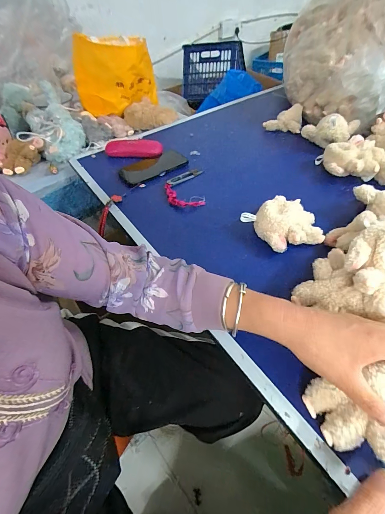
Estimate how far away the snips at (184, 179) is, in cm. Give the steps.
Edge pixels: (167, 184), (201, 170)
Real span ≈ 8.7 cm
Span in pixels = √((201 - 167)² + (184 - 170)²) = 37 px
Focal length ≈ 260 px
Depth = focal length × real span / span in pixels = 260 × 8.7 / 37 = 61.1 cm
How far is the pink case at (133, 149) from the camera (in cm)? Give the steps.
Edge pixels: (104, 149), (163, 149)
Real span ≈ 15.3 cm
Span in pixels = 163 - 104 = 59 px
Depth = focal length × real span / span in pixels = 260 × 15.3 / 59 = 67.4 cm
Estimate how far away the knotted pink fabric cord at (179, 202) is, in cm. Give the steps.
Edge pixels: (164, 187), (205, 204)
Real span ≈ 9.6 cm
Span in pixels = √((205 - 164)² + (204 - 187)²) = 44 px
Depth = focal length × real span / span in pixels = 260 × 9.6 / 44 = 56.7 cm
